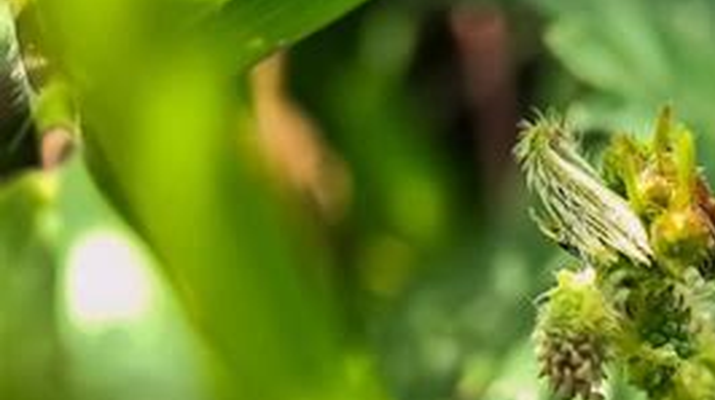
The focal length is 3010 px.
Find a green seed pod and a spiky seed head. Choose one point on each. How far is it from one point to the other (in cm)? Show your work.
Green seed pod: pixel (576, 336), depth ~ 19.7 cm
Spiky seed head: pixel (576, 197), depth ~ 20.1 cm
Gap in the image plane ~ 0.9 cm
Depth gap = 20.1 - 19.7 = 0.4 cm
Total distance = sqrt(gap in the image plane**2 + depth gap**2) = sqrt(0.9**2 + 0.4**2) = 1.0 cm
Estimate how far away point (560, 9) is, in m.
0.266
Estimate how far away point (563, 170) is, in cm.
20.2
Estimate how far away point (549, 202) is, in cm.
20.3
